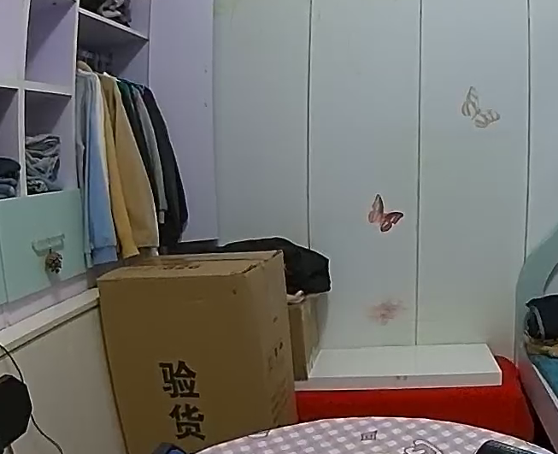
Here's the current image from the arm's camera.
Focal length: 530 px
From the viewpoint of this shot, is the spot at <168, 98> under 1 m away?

no

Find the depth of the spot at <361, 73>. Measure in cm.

184.7 cm

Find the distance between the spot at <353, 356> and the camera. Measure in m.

1.857 m

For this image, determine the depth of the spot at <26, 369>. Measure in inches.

41.6 in

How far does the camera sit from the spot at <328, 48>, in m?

1.862 m

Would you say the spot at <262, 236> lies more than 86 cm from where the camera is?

yes

